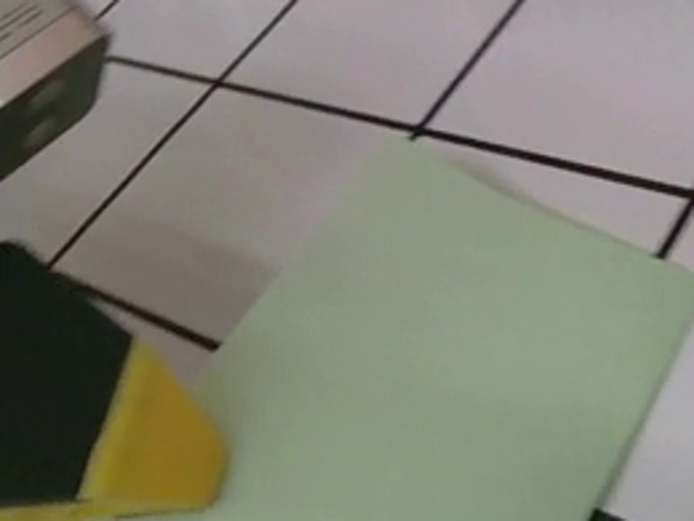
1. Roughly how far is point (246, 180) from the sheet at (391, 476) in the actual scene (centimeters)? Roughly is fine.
about 14 centimetres
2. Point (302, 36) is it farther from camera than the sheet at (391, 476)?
yep
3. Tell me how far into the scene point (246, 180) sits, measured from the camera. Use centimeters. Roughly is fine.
about 37 centimetres
